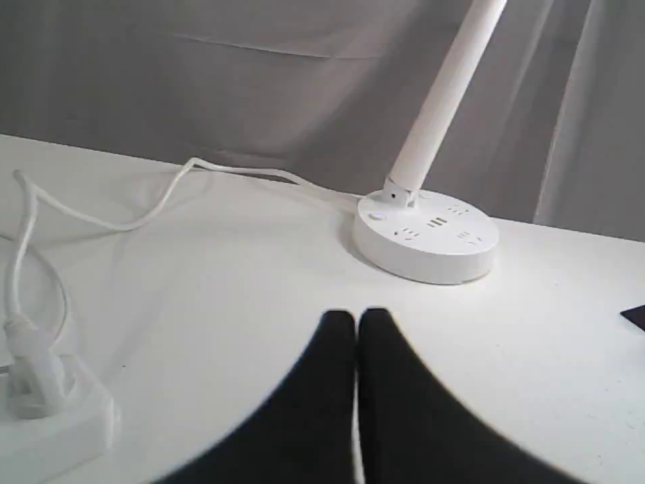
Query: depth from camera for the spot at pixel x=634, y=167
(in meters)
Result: 1.431 meters.
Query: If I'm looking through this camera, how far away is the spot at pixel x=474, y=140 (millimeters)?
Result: 1475 millimeters.
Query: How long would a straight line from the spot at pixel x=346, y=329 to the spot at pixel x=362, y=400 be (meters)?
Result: 0.013 meters.
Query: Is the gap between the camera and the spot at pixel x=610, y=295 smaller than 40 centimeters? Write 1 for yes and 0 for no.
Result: 0
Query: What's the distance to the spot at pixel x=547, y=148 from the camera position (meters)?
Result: 1.452 meters.
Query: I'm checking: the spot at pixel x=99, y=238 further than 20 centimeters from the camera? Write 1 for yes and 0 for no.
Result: 1
